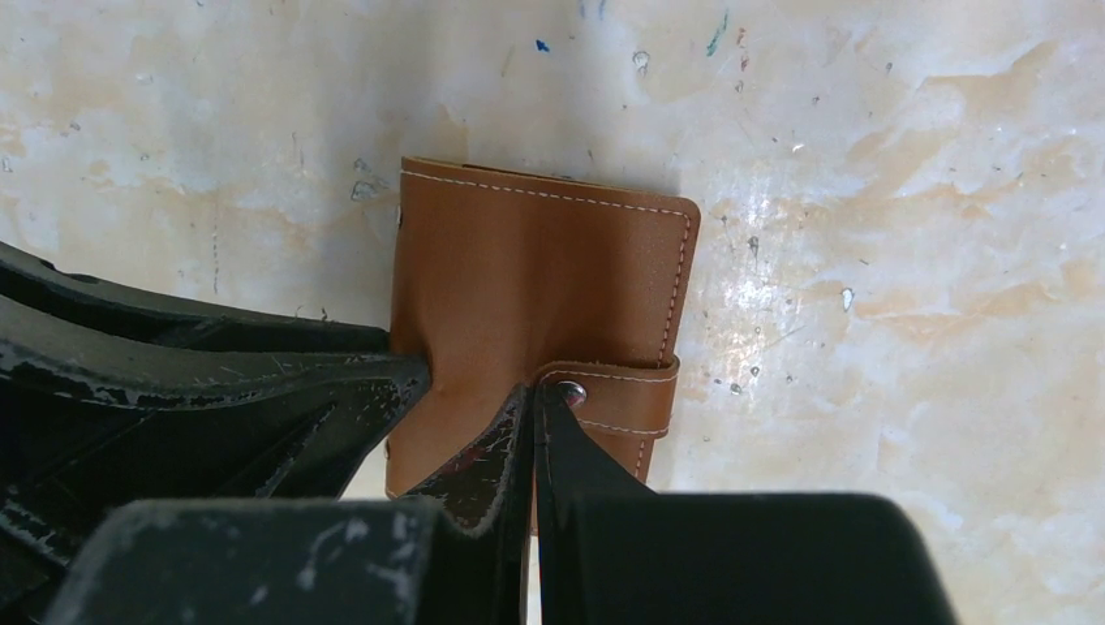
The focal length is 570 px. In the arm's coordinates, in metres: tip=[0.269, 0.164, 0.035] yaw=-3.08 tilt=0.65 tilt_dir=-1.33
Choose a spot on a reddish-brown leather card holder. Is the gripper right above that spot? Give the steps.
Reddish-brown leather card holder: at (542, 261)
Where the gripper would land: (543, 379)
Offset right in the image ≈ 0.000 m
Offset up in the image ≈ 0.034 m
Image right, in the arm's axes = (cos(yaw), sin(yaw)) = (cos(-3.08), sin(-3.08)) = (-0.998, -0.062)
Image up, in the arm's axes = (-sin(yaw), cos(yaw)) = (0.062, -0.998)
Move = offset right · image right + offset up · image up = 0.000 · (-0.998, -0.062) + 0.034 · (0.062, -0.998) = (0.002, -0.034) m
Target = tip + move = (0.269, 0.164) + (0.002, -0.034) = (0.271, 0.130) m
Length of the move = √(0.002² + (-0.034)²) = 0.034 m
Lined up (within 0.02 m)? 0.034 ≥ 0.02, so no
